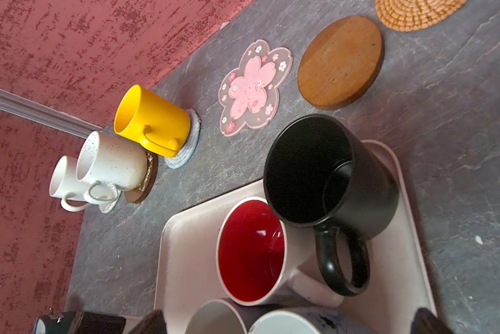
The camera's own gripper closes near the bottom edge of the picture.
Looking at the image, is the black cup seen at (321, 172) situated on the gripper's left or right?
right
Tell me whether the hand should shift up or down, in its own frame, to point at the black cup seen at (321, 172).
down
